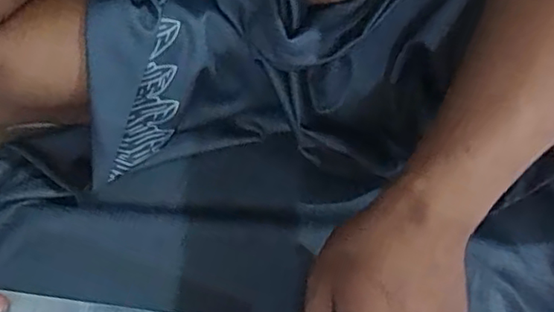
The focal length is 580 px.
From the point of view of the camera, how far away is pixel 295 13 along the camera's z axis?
0.401m

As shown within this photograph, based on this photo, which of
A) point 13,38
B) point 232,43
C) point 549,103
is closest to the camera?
point 549,103

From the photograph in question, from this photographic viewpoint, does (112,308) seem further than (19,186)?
No

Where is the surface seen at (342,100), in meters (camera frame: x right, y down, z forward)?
(0.049, -0.042, 0.450)

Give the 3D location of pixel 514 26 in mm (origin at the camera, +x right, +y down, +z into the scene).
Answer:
(127, -69, 329)

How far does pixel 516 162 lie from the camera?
33.0 centimetres

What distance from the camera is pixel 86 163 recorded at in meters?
0.467

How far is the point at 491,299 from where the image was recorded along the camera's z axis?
43.3 centimetres

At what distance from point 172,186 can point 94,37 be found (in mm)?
145

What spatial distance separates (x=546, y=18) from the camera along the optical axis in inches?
12.58

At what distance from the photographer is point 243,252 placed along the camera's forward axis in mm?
444

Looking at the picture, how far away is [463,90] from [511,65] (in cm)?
2.7

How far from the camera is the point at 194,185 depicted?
1.541ft

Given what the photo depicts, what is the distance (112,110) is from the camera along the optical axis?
15.36 inches

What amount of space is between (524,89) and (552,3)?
0.150 feet

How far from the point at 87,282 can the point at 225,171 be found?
14.2 centimetres

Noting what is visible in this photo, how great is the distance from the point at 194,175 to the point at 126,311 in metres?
0.129

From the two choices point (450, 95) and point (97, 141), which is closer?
point (450, 95)

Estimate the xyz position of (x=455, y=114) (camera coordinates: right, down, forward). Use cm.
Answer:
(9.9, -2.3, 33.7)

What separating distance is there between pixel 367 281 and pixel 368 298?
0.033 ft

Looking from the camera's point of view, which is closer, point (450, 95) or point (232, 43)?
point (450, 95)

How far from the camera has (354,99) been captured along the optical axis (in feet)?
1.469

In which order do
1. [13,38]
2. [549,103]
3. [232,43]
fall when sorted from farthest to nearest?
[232,43]
[13,38]
[549,103]
